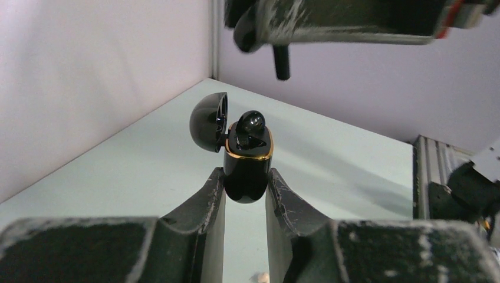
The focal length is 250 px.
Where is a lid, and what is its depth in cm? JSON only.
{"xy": [209, 114], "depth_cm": 11.1}
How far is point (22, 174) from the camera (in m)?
0.484
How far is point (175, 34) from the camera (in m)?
0.729
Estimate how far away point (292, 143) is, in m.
0.684
